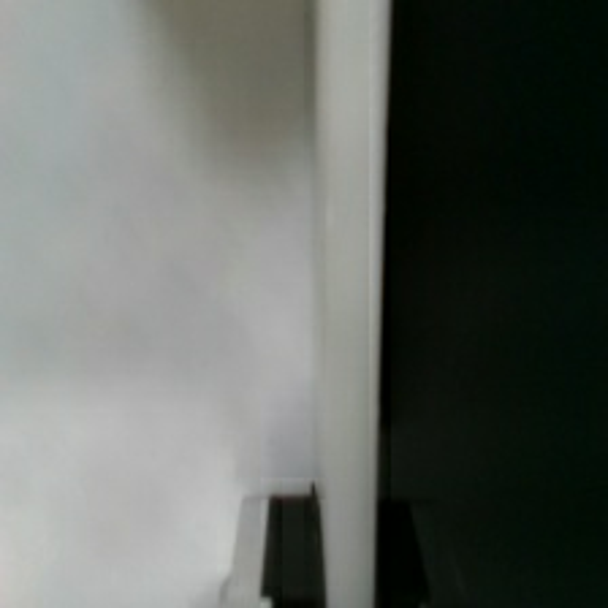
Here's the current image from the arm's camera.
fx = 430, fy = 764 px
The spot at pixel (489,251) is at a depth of 101 mm.
